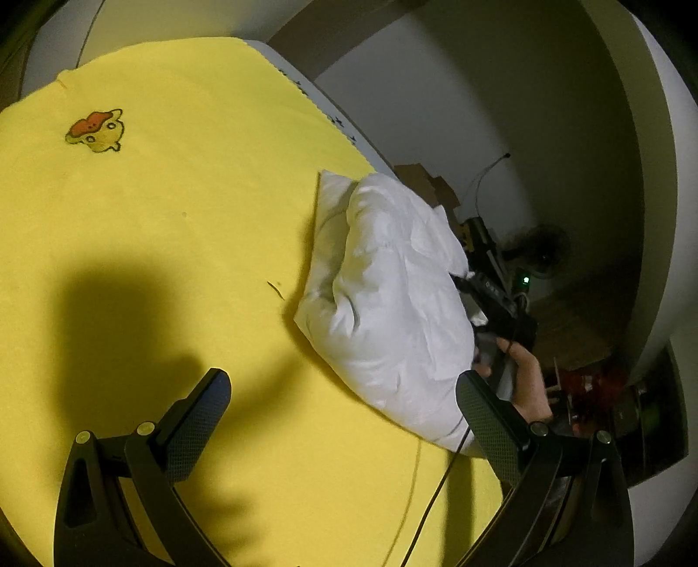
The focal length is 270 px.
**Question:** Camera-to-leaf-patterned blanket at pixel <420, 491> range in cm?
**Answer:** I don't see any leaf-patterned blanket in this image.

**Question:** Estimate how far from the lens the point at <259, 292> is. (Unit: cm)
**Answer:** 19.6 centimeters

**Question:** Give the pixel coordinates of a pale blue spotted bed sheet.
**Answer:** I'd need a view that shows the pale blue spotted bed sheet, and this one doesn't.

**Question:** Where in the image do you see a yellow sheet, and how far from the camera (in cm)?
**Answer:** <153, 244>, 14.1 centimeters

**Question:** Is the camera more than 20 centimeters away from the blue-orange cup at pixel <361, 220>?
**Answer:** I don't see any blue-orange cup in this image.

